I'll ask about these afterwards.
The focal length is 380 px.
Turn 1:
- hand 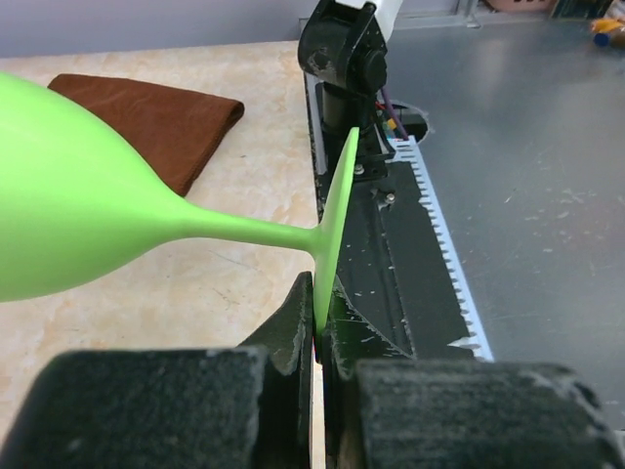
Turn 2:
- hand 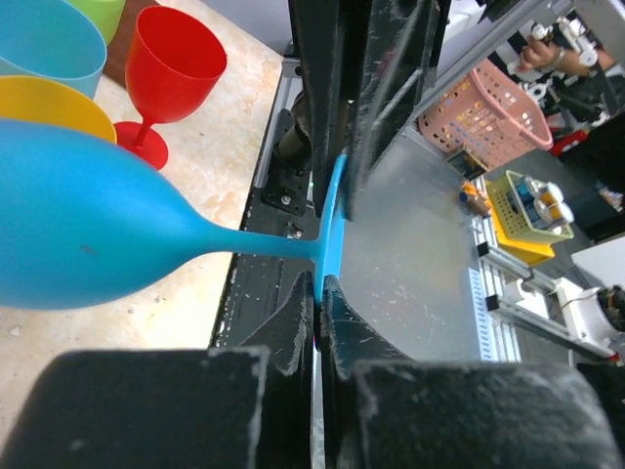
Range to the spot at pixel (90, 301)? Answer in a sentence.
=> The camera is separated from the spot at pixel (90, 301) by 5.8 inches.
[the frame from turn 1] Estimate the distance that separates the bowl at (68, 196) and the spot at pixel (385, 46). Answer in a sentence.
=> Measured point to point, the bowl at (68, 196) and the spot at pixel (385, 46) are 14.7 inches apart.
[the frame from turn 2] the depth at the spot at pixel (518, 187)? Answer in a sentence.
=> The camera is separated from the spot at pixel (518, 187) by 46.2 inches.
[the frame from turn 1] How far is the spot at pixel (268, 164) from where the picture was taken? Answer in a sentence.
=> The spot at pixel (268, 164) sits 18.4 inches from the camera.
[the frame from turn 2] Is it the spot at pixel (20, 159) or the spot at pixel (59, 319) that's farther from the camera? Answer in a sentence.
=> Given the spot at pixel (20, 159) and the spot at pixel (59, 319), the farther one from the lens is the spot at pixel (59, 319).
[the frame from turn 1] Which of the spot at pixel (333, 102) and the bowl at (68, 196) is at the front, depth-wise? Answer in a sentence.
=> Between the spot at pixel (333, 102) and the bowl at (68, 196), the one closer to the camera is the bowl at (68, 196).
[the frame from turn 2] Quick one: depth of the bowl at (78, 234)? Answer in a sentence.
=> The depth of the bowl at (78, 234) is 5.2 inches.
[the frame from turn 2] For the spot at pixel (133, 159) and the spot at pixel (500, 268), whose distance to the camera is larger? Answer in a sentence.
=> Looking at the spot at pixel (133, 159) and the spot at pixel (500, 268), the one further back is the spot at pixel (500, 268).
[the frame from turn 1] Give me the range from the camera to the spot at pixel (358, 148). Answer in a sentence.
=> The spot at pixel (358, 148) appears at a camera distance of 18.0 inches.
